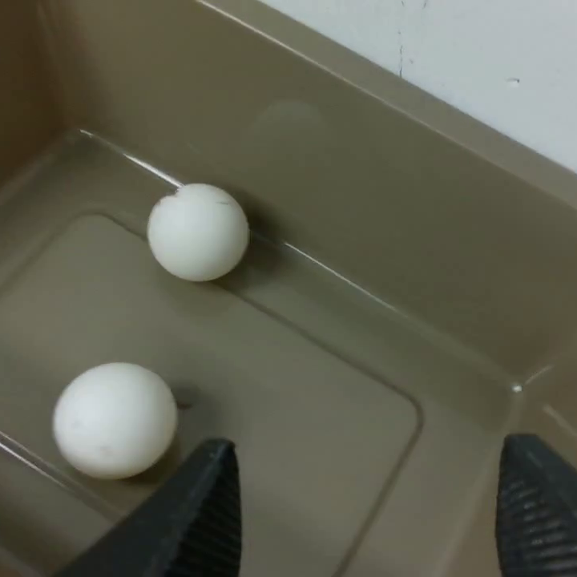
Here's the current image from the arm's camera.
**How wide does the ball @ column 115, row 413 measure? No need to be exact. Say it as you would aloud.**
four centimetres

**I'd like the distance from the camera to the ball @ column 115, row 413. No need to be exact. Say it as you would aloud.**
twenty-four centimetres

